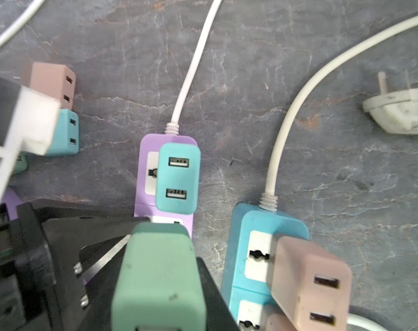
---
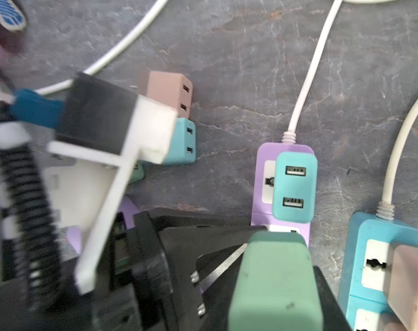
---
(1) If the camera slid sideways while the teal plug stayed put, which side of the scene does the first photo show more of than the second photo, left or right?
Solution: right
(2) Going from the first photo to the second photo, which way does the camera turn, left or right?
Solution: left
